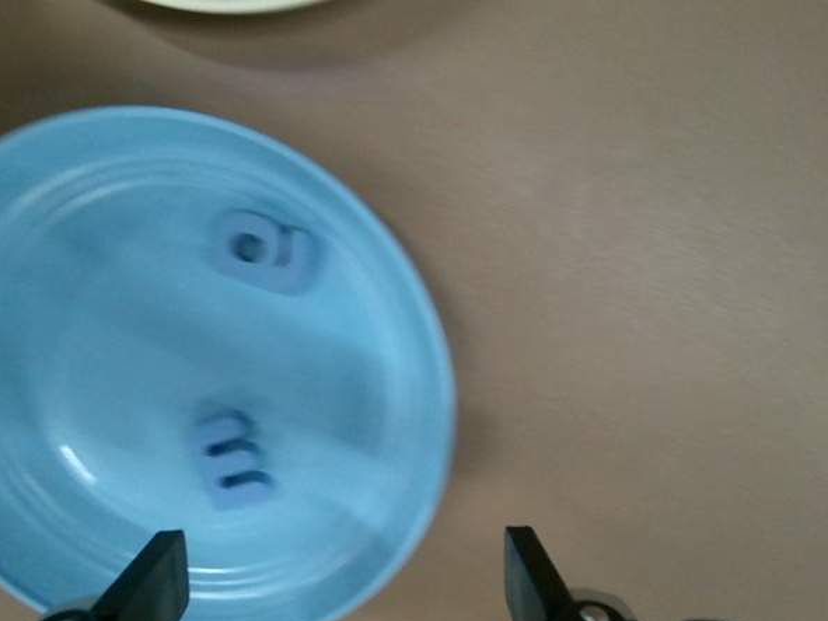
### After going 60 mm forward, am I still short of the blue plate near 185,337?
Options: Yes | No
No

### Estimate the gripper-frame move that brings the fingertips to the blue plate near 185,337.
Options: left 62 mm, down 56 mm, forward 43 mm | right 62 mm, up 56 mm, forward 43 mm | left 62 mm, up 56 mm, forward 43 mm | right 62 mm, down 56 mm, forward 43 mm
left 62 mm, up 56 mm, forward 43 mm

